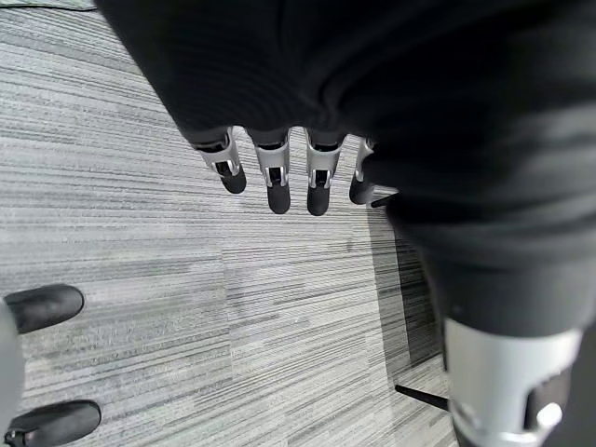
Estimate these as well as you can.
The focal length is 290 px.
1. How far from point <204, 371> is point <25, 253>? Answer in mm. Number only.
364
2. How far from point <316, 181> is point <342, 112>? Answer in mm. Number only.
98
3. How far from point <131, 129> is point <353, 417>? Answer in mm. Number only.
925
